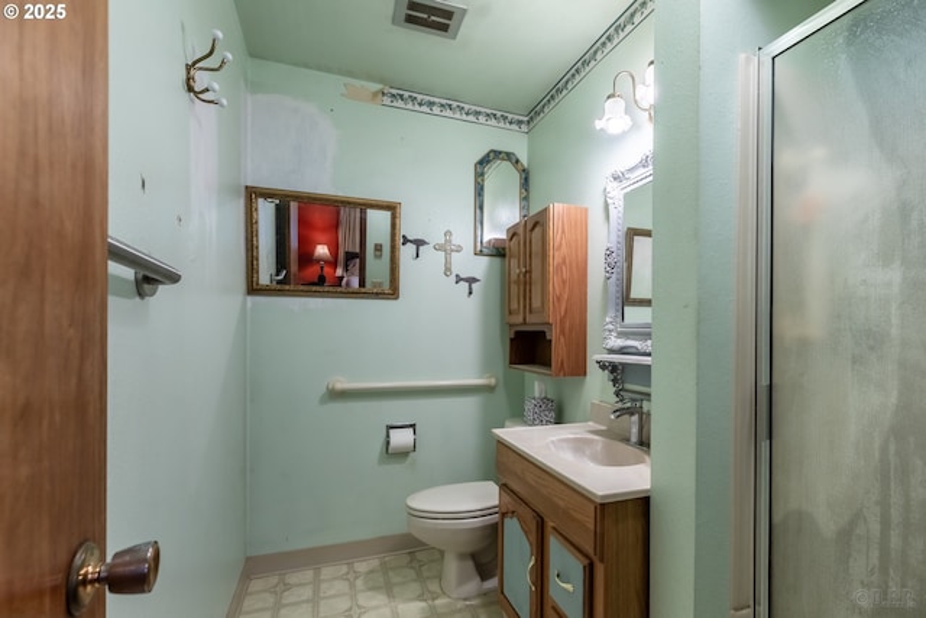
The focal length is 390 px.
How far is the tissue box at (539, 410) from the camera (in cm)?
206.6
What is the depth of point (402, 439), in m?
2.16
